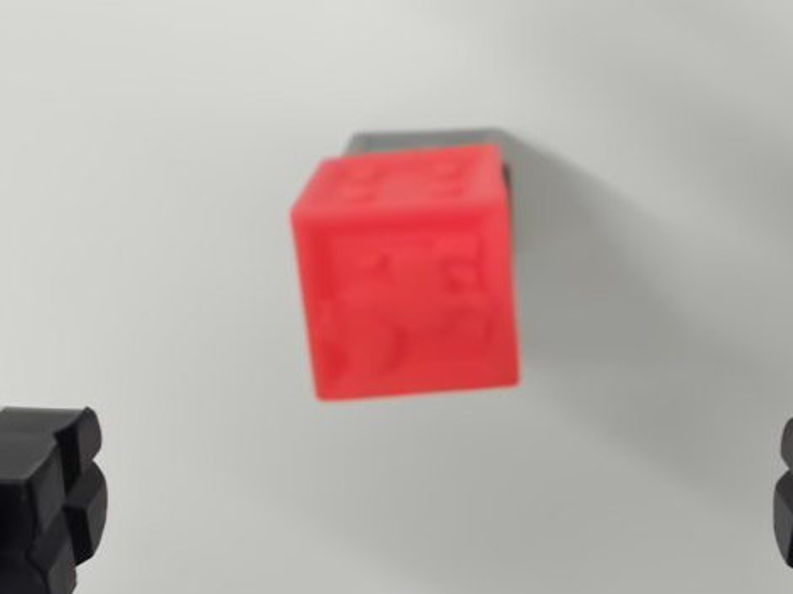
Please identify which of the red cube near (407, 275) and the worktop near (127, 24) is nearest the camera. The red cube.
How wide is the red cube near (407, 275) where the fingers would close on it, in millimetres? 53 mm.
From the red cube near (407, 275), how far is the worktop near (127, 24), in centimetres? 16 cm.
